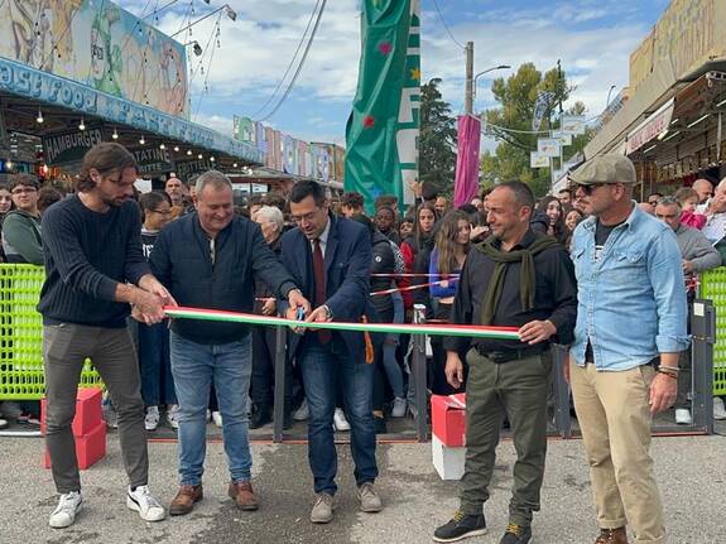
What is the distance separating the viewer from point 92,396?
493cm

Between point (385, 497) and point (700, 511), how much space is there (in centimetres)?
186

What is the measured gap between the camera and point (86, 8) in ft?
51.4

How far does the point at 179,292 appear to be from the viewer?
13.5 ft

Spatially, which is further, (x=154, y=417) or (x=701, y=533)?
(x=154, y=417)

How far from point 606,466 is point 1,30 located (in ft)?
43.5

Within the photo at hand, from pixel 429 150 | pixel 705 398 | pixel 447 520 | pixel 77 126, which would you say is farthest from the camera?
pixel 429 150

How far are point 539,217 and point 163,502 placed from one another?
4.72 m

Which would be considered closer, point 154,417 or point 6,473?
point 6,473

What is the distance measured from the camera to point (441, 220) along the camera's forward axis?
19.3 ft

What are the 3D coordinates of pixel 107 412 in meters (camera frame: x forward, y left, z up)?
(6.05, 2.22, -1.22)

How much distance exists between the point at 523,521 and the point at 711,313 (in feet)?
9.19

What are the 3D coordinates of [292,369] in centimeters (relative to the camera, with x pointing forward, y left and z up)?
(588, 60, -82)

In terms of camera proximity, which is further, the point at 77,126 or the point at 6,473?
the point at 77,126

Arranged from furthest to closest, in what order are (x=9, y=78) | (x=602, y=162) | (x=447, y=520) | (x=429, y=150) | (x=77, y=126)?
(x=429, y=150) → (x=77, y=126) → (x=9, y=78) → (x=447, y=520) → (x=602, y=162)

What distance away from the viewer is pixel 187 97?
76.1 ft

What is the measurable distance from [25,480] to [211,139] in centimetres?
1486

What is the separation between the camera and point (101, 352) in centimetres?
404

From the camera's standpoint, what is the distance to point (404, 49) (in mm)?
6169

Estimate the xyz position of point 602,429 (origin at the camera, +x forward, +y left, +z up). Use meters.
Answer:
(3.53, -1.21, -0.79)

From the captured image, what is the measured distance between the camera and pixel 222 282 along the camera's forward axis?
407cm

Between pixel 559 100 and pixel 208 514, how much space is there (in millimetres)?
50683

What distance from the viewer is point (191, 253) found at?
13.3ft
